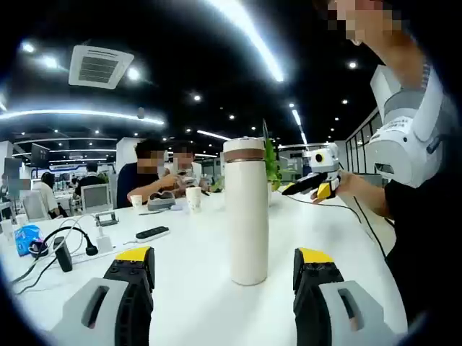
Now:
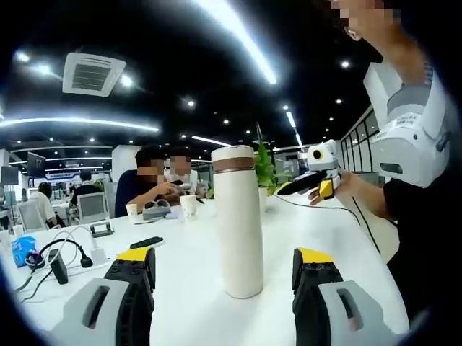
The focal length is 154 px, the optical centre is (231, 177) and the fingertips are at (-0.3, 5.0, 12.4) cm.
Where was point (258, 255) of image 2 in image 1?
[264, 245]
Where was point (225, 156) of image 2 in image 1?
[237, 146]
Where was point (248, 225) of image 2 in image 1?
[256, 215]
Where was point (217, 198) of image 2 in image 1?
[227, 188]
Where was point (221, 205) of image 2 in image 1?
[230, 195]
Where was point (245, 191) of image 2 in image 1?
[254, 181]
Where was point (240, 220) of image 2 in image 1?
[249, 208]
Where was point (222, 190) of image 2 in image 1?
[232, 180]
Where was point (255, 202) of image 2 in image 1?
[264, 192]
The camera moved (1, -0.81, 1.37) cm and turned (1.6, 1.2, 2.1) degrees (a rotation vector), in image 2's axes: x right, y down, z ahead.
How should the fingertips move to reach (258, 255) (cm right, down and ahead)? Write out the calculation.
In image 1: (264, 245)
Lens distortion: small
Without the rotation = (264, 245) rotated by (-1.6, -1.2, -2.1) degrees = (264, 249)
Parallax in x = 264 - 258 = 6 px, too small to triangulate
Depth by eye: about 18.9 cm
Right of the camera: about 3.7 cm
Down from the camera: about 10.7 cm
From the fingertips = (right, down, depth) - fingertips = (3.7, 10.7, 18.9) - (-0.3, 5.0, 12.4) = (4.0, 5.7, 6.5) cm
Would the fingertips close on that exact spot? no
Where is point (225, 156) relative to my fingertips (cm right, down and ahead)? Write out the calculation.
In image 1: (237, 146)
Lens distortion: small
Without the rotation = (237, 146) rotated by (-1.6, -1.2, -2.1) degrees = (233, 150)
Parallax in x = 233 - 225 = 8 px, too small to triangulate
Depth by eye: about 18.6 cm
Right of the camera: about -0.8 cm
Down from the camera: about -2.7 cm
From the fingertips = (right, down, depth) - fingertips = (-0.8, -2.7, 18.6) - (-0.3, 5.0, 12.4) = (-0.5, -7.7, 6.2) cm
Would the fingertips close on that exact spot? no
